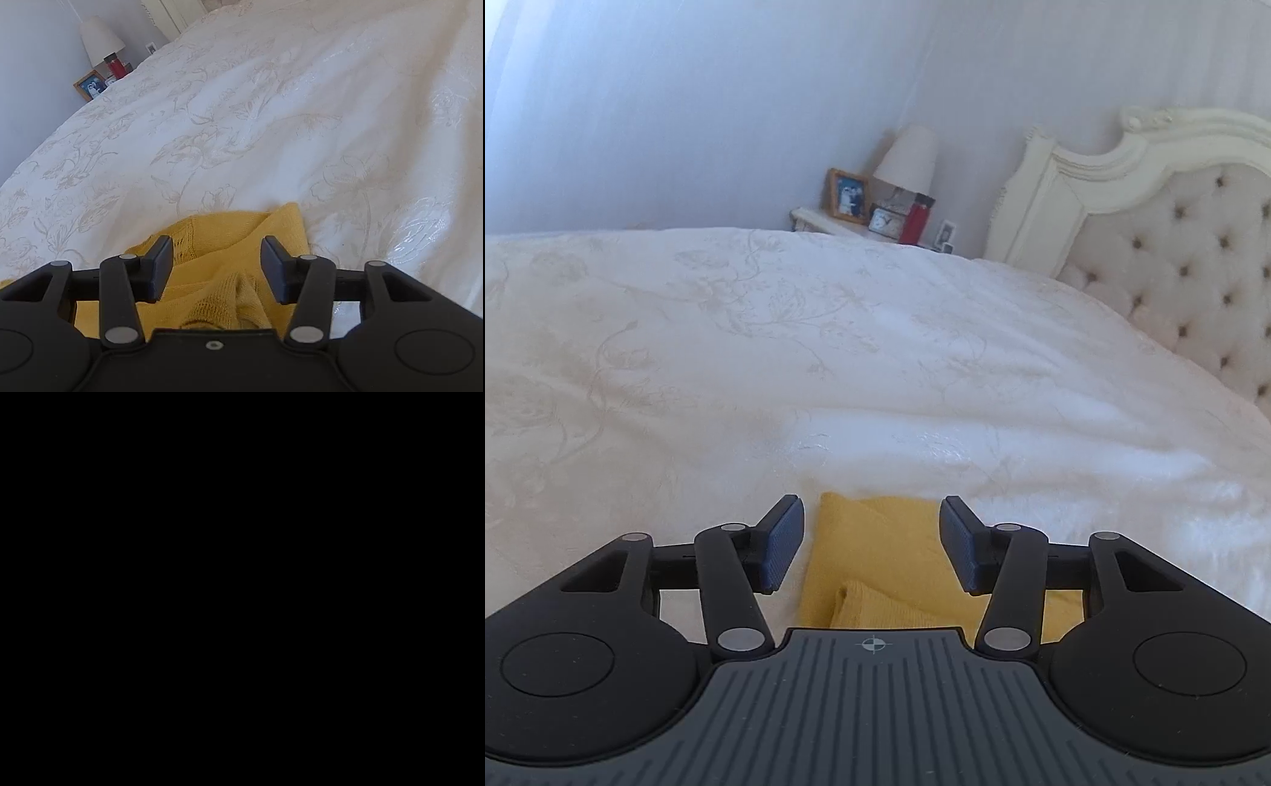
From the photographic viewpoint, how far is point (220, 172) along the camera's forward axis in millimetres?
306

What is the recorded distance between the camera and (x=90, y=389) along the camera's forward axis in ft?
0.137

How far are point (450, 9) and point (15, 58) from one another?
5.471ft

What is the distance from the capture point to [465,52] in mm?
248

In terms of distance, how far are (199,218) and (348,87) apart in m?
0.204

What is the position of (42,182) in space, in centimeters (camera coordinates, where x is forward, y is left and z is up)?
(53.6, 39.6, 2.2)

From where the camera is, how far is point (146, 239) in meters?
0.279

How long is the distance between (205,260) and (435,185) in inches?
6.81

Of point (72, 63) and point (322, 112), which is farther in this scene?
point (72, 63)

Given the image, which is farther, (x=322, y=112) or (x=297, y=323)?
(x=322, y=112)

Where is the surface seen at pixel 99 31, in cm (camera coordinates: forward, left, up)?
(128.2, 69.0, 81.0)

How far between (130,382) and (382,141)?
25.1cm

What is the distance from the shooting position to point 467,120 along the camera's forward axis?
205mm

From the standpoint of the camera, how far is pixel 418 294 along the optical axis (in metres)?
0.073

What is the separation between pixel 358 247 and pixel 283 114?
18.4 centimetres

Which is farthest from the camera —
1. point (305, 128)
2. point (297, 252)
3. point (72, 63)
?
point (72, 63)

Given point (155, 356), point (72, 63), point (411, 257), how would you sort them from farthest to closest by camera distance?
point (72, 63), point (411, 257), point (155, 356)

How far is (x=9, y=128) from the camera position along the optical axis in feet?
3.759

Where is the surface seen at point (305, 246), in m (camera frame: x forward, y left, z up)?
(0.202, -0.042, -0.033)

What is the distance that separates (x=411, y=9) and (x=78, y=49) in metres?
1.642

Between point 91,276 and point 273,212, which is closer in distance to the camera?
point 91,276

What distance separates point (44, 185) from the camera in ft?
1.676

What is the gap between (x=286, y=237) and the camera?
8.33 inches
